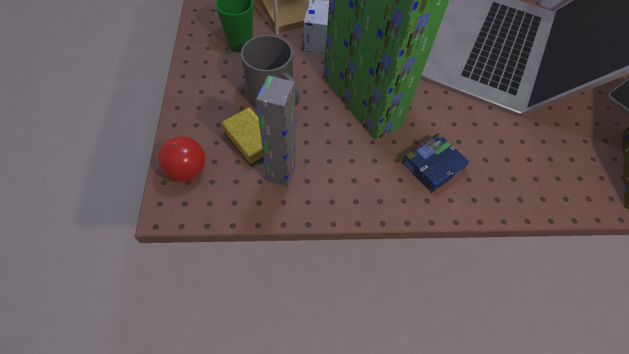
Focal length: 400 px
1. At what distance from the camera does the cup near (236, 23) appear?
74.8 cm
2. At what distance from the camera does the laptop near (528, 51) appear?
83.5 cm
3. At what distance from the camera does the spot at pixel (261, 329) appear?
132.9 cm
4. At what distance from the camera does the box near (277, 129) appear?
53.0 cm
